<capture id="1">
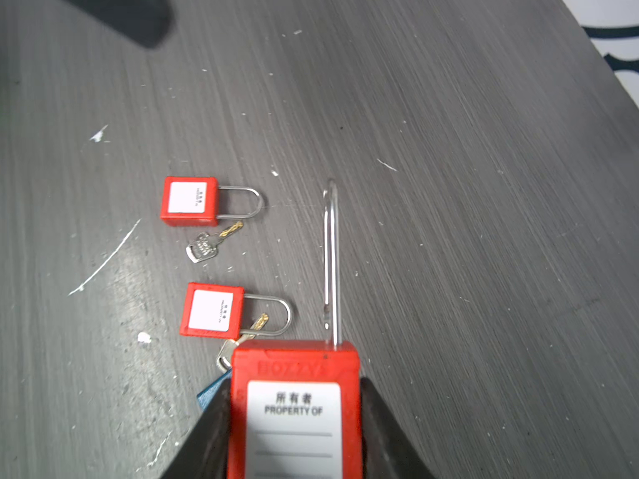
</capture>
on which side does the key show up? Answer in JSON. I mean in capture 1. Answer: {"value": "left"}
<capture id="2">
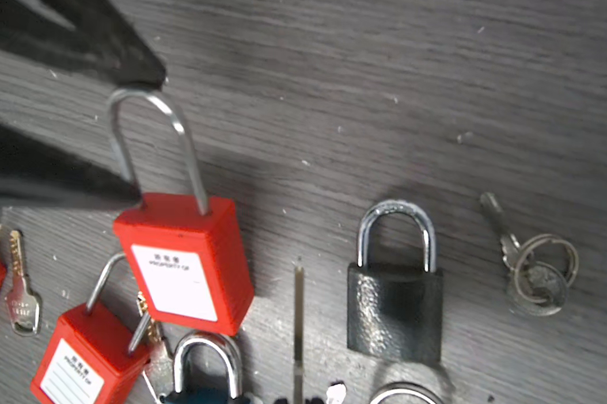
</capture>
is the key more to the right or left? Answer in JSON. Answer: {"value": "left"}
